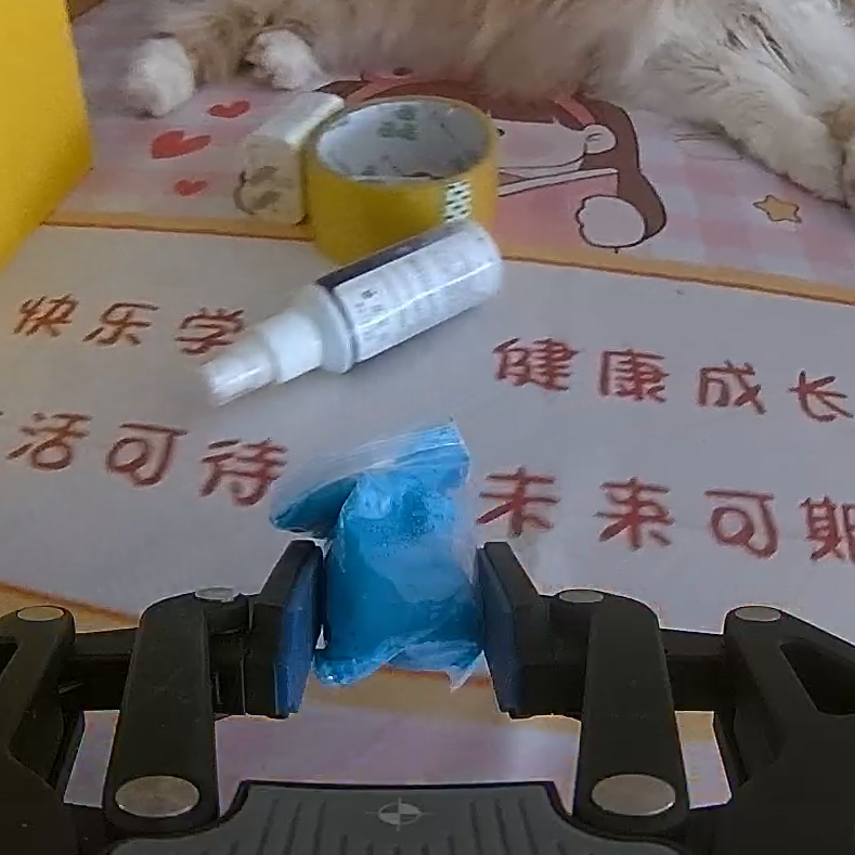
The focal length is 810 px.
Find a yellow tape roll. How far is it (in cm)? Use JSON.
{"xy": [372, 188], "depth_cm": 30.1}
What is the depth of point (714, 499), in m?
0.24
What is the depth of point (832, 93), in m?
0.39
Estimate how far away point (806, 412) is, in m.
0.27
